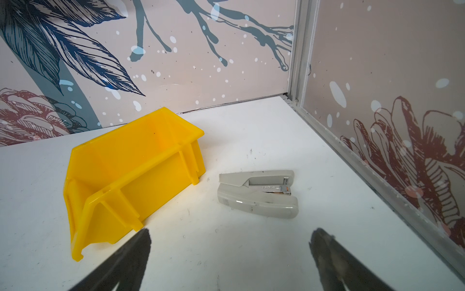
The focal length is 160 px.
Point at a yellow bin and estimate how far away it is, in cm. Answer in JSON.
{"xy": [109, 195], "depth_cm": 16.2}
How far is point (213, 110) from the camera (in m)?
0.43
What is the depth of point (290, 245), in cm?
18.0
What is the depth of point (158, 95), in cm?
45.1
